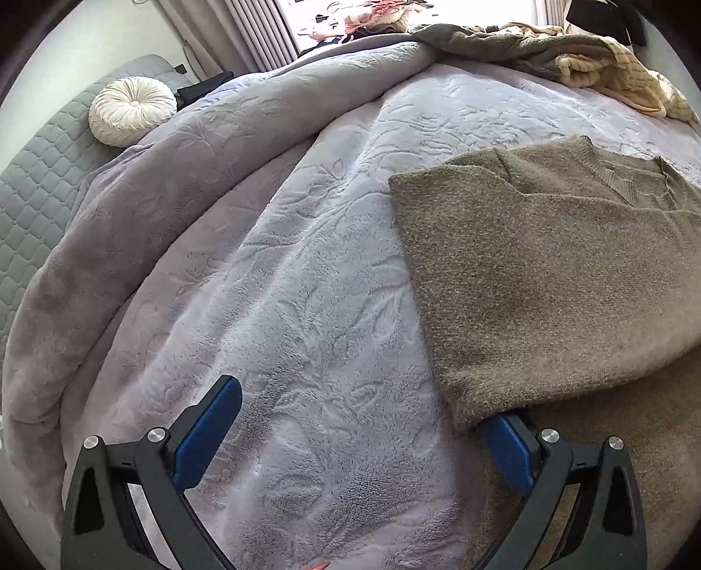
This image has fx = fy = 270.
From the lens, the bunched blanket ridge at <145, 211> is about 19.3 cm away.
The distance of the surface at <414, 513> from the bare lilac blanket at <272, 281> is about 15.8 cm.
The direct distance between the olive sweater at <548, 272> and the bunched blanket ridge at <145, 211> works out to 31.9 cm.
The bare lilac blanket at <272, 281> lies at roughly 17.4 cm from the camera.
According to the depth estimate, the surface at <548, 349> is 9.7 cm from the camera.
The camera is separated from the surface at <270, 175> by 25.2 cm.
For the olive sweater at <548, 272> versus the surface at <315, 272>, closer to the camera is the olive sweater at <548, 272>.
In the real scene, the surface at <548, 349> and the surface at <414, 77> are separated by 45.3 cm, point to point.
